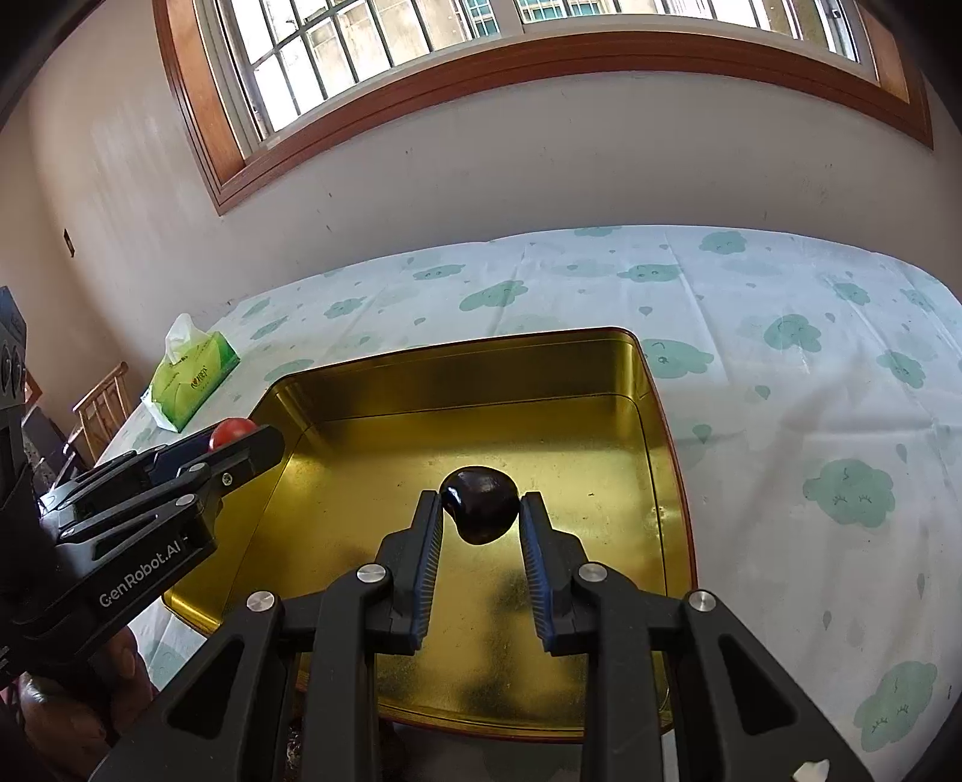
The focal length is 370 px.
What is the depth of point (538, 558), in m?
0.087
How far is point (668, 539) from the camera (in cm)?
13.0
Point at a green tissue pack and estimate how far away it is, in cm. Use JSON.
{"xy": [198, 360], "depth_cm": 35.8}
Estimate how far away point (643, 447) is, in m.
0.179
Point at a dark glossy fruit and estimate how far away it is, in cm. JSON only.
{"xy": [479, 498], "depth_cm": 11.4}
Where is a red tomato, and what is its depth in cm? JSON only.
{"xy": [228, 430], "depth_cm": 14.6}
